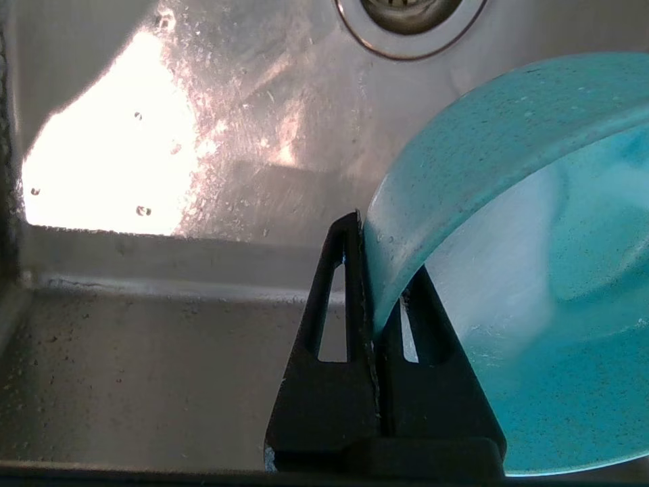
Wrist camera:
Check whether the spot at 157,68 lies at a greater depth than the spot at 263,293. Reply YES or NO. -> NO
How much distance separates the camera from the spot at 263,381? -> 303 millimeters
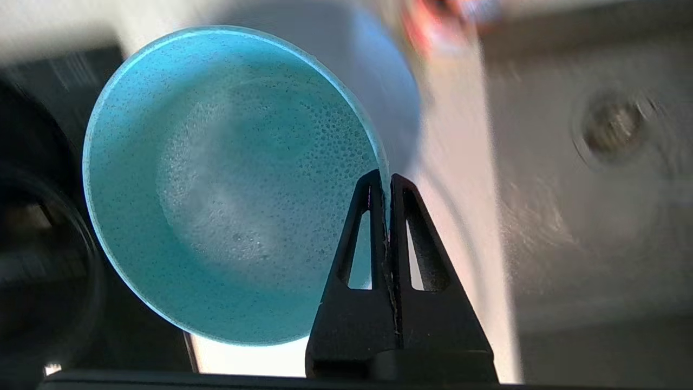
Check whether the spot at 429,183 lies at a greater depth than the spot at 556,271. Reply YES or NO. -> NO
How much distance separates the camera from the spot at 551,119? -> 517 millimeters
